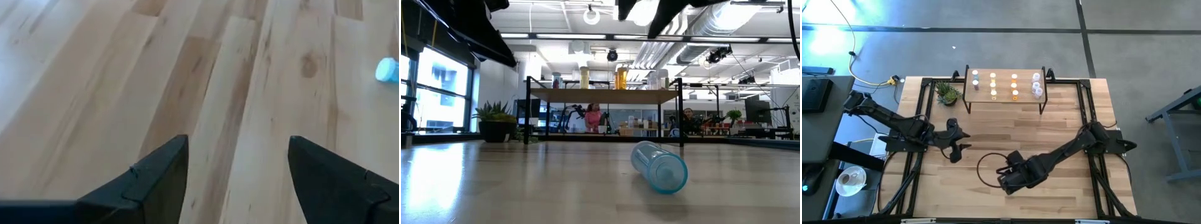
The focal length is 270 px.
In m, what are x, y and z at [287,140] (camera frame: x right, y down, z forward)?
(0.088, 0.028, 0.266)

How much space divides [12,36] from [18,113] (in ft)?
0.357

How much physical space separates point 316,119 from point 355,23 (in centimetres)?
16.3

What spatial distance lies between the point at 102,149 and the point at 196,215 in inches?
4.20

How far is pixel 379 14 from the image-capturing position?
0.347 m

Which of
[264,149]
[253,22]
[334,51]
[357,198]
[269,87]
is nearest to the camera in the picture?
[357,198]

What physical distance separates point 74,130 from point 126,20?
0.153 m

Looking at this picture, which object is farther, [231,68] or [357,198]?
[231,68]

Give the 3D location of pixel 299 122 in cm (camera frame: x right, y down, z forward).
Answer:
(10.4, 1.1, 27.4)

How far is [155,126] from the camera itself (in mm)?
274

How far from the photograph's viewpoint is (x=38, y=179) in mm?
252

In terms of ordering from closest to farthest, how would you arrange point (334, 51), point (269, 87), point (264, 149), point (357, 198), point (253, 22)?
1. point (357, 198)
2. point (264, 149)
3. point (269, 87)
4. point (334, 51)
5. point (253, 22)

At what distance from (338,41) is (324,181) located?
0.304 m

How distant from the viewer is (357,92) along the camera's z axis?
290 millimetres

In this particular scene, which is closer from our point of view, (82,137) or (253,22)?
(82,137)

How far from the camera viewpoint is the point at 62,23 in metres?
0.339

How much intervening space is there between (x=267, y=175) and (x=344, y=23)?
0.234 metres

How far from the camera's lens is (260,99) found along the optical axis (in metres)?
0.287

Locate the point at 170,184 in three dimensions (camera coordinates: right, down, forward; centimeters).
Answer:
(-0.8, 2.0, 7.6)

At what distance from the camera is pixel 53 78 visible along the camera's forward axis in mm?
302

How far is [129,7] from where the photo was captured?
0.353 meters

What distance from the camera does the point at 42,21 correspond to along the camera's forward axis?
341 millimetres

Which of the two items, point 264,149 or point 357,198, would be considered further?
point 264,149
